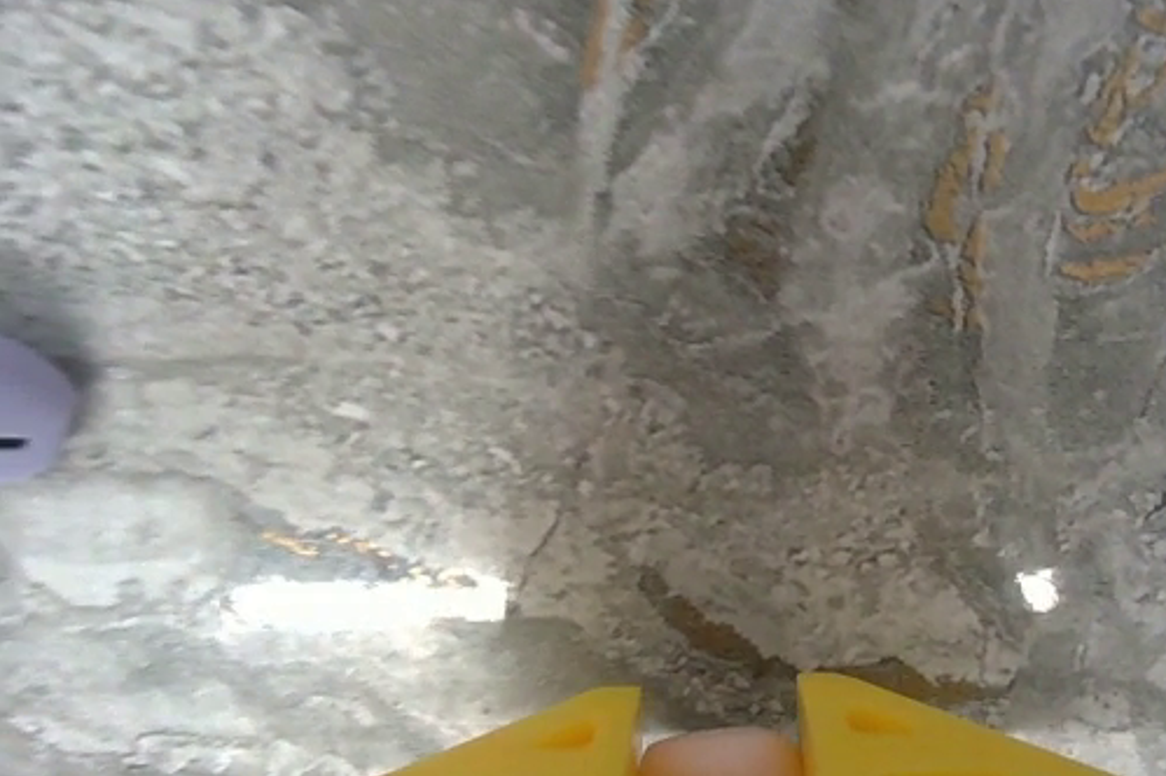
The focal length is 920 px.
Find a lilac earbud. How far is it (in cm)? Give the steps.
Position in the image: (17, 403)
Edge pixels: (17, 344), (17, 480)
Apparent span = 480 − 344 = 136 px
Real span ≈ 1.3 cm
Depth = focal length × real span ÷ apparent span = 920 × 1.3 ÷ 136 = 8.8 cm
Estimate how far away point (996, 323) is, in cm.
8.2
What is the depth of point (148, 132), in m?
0.080
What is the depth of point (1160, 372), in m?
0.083
